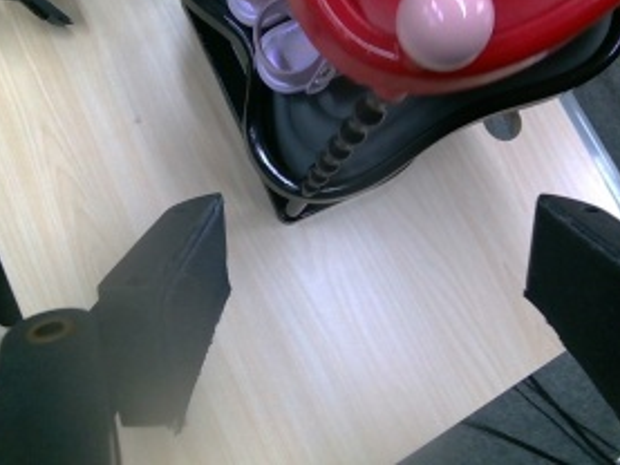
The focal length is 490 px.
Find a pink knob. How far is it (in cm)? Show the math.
Location: (446, 5)
Edge pixels: (397, 19), (493, 19)
Span in the image = 493 − 397 = 96 px
Actual span ≈ 3.0 cm
Depth = focal length × actual span / span in the image = 490 × 3.0 / 96 = 15.3 cm
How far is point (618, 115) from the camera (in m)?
1.395
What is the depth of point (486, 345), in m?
0.491
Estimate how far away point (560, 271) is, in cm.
8.9
